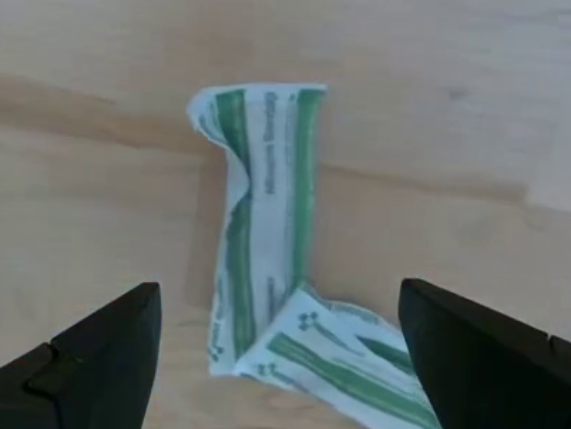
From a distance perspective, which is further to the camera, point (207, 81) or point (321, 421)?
point (321, 421)

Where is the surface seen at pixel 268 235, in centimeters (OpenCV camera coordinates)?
(-0.5, 0.6, 12.4)

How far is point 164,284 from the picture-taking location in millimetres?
133

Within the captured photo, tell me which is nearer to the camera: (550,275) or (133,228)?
(133,228)

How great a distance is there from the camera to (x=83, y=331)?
2.95 inches

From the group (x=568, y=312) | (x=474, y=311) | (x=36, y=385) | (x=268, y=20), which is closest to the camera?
(x=36, y=385)

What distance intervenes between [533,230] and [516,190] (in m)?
0.015

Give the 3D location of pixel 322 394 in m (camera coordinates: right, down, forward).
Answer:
(0.011, 0.055, 0.144)

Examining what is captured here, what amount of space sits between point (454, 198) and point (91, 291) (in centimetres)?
10.8

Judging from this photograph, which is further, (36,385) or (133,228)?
(133,228)

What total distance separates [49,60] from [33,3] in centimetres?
1.3

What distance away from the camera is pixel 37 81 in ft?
0.346

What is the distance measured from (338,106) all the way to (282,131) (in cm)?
1.6

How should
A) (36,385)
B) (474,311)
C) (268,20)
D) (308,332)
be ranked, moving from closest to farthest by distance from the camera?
(36,385)
(474,311)
(268,20)
(308,332)

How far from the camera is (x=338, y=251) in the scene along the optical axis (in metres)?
0.137

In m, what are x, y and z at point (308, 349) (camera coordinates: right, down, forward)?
(0.006, 0.039, 0.136)

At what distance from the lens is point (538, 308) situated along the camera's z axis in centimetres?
15.7

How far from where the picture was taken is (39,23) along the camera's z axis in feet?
0.330

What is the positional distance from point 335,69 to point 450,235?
61mm

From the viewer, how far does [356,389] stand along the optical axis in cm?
14.6

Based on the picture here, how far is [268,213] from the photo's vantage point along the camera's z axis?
122 mm

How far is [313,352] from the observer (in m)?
0.137

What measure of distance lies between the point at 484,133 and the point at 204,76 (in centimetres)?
7.6
